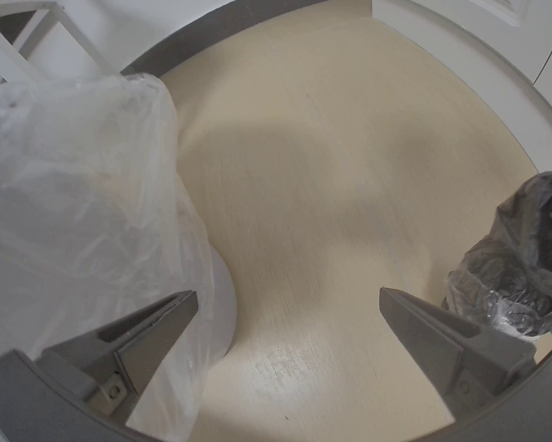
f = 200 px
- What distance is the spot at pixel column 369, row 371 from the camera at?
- 16.3 cm
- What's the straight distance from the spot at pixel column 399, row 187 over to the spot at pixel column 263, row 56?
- 39.0 cm
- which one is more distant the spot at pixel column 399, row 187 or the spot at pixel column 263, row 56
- The spot at pixel column 263, row 56
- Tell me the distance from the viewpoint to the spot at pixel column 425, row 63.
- 22.5 cm
